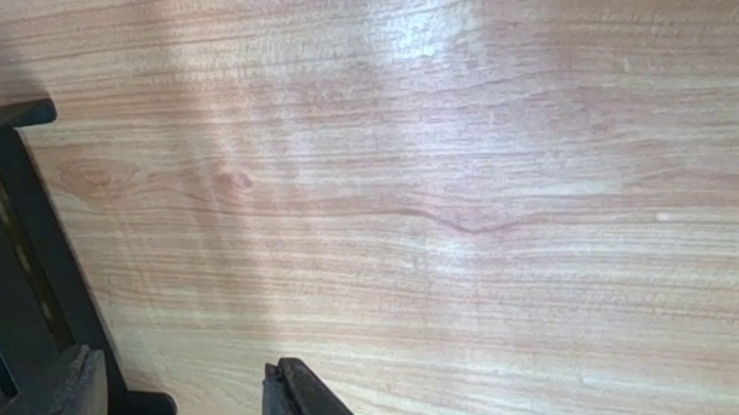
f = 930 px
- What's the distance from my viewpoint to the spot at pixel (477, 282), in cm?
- 21.9 centimeters.
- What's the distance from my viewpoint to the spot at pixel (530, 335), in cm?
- 22.1 centimeters.
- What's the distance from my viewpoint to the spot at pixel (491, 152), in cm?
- 20.3 centimeters.
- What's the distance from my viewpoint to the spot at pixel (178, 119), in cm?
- 23.0 centimeters.
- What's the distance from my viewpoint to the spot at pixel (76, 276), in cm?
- 26.9 centimeters.
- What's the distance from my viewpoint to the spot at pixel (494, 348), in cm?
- 22.6 centimeters.
